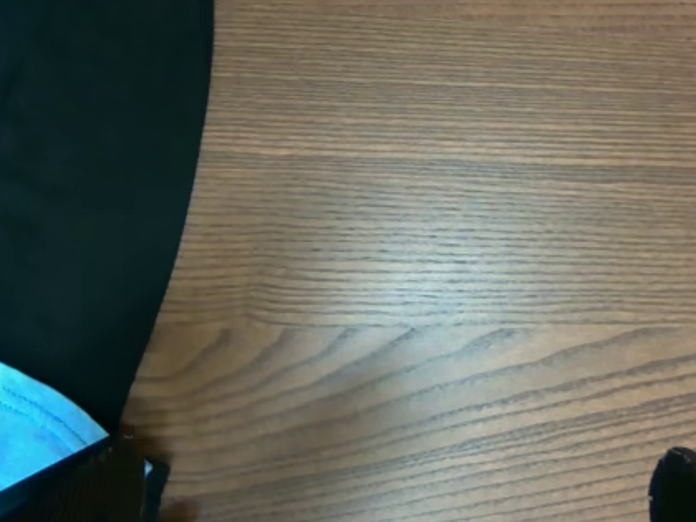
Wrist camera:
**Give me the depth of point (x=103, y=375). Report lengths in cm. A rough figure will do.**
26cm

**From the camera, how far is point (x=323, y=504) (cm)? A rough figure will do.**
27cm

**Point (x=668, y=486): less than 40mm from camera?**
no

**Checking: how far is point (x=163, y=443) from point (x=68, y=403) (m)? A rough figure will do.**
0.05m

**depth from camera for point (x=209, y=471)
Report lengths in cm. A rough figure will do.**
27cm

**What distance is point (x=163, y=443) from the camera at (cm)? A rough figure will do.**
27cm

